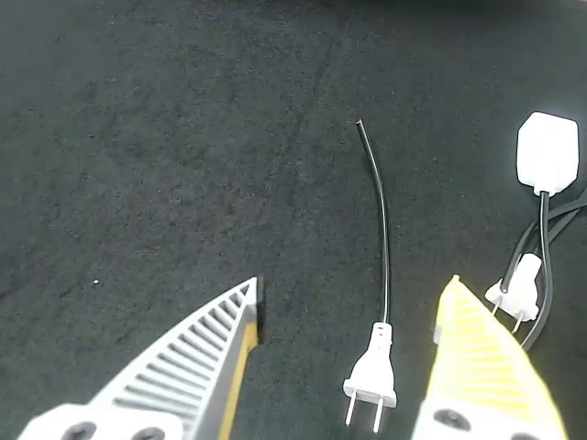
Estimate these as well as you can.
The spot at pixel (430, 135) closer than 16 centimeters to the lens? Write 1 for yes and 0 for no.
0

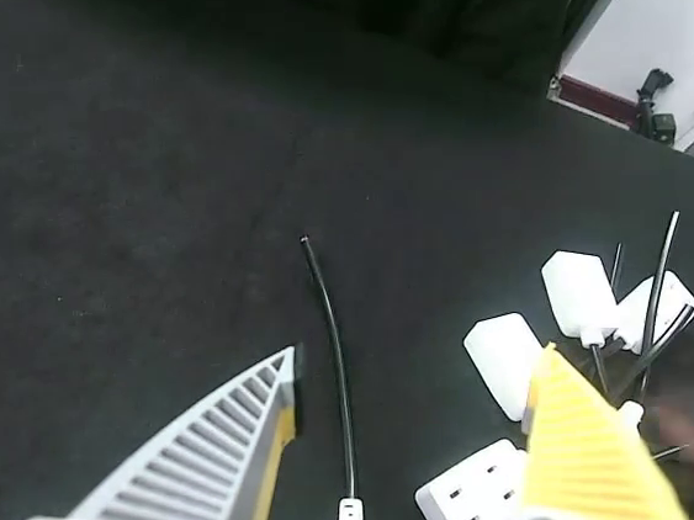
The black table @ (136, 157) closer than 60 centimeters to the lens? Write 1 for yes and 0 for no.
1

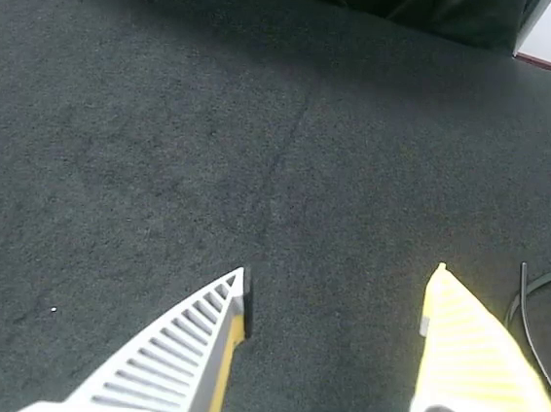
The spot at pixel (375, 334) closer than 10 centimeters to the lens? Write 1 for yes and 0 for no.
0

